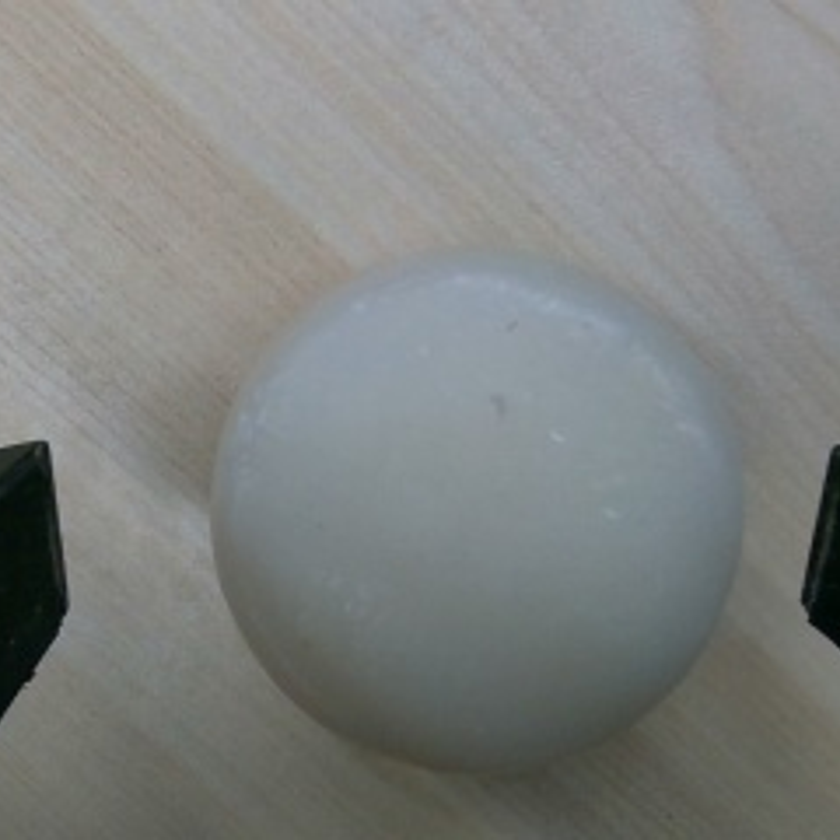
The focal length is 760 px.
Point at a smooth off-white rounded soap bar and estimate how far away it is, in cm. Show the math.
Location: (474, 523)
Edge pixels: (215, 512), (740, 512)
Apparent span = 740 − 215 = 525 px
True span ≈ 6.4 cm
Distance = focal length × true span / apparent span = 760 × 6.4 / 525 = 9.3 cm
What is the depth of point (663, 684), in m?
0.093
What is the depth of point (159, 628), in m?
0.129
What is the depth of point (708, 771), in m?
0.128
